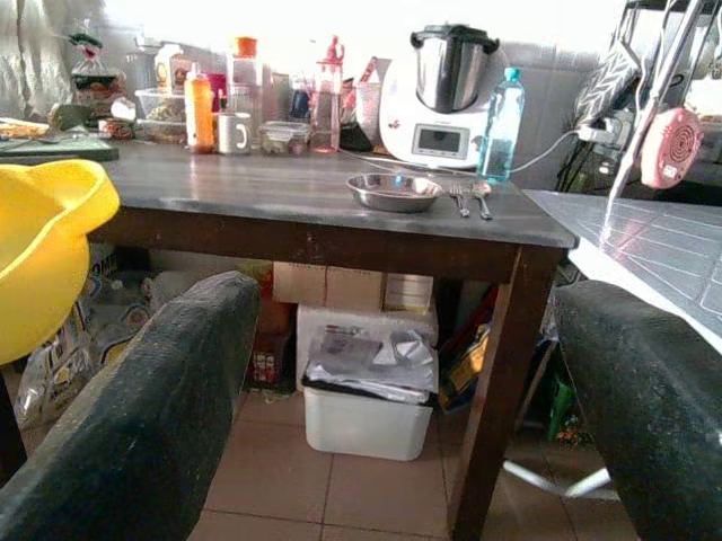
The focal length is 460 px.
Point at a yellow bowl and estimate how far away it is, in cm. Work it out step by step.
Position in the image: (56, 202)
Endpoints: (59, 161), (59, 327)
Apparent span = 327 − 161 = 166 px
Physical span ≈ 8.0 cm
Distance = focal length × physical span / apparent span = 460 × 8.0 / 166 = 22.2 cm
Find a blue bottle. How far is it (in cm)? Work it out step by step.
Position in the image: (508, 96)
Endpoints: (487, 122), (518, 128)
Apparent span = √((518 − 487)² + (128 − 122)²) = 32 px
Physical span ≈ 6.4 cm
Distance = focal length × physical span / apparent span = 460 × 6.4 / 32 = 92.0 cm
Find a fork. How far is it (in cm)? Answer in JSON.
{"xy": [457, 194], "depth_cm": 82.6}
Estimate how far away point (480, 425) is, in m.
0.843
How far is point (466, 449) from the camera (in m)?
0.897
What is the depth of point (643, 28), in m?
1.054
